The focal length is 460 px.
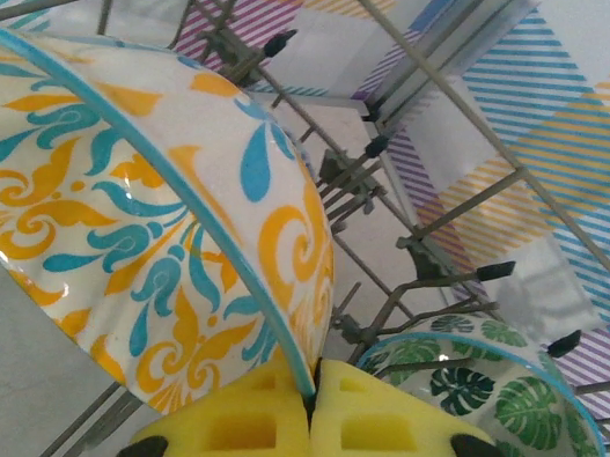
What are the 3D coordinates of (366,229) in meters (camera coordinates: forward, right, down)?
(0.392, 0.053, 0.001)

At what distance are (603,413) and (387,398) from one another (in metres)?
0.411

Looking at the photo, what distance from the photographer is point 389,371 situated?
0.265 meters

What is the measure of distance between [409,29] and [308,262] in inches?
16.16

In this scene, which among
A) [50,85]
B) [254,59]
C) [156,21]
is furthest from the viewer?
[156,21]

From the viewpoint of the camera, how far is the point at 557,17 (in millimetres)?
378

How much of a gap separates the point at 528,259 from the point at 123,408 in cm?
36.5

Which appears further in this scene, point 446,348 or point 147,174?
point 446,348

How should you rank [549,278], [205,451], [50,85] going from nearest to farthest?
[205,451]
[50,85]
[549,278]

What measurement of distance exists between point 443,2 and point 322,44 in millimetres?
121

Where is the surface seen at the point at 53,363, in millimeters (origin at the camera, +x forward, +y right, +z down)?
(231, -128, 69)

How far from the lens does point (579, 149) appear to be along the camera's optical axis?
14.85 inches

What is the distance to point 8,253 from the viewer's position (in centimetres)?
13.8

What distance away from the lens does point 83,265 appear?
0.488 ft

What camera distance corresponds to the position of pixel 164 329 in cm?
15.1

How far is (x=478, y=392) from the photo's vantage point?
0.916 feet

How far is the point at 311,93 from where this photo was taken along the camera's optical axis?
463 millimetres

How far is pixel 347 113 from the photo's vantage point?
454mm

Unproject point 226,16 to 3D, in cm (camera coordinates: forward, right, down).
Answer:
(28.0, -5.0, -13.3)

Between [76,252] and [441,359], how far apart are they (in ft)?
0.697

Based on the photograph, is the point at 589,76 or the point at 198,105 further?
the point at 589,76

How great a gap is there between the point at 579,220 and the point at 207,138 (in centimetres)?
39.8

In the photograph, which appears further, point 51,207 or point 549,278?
point 549,278
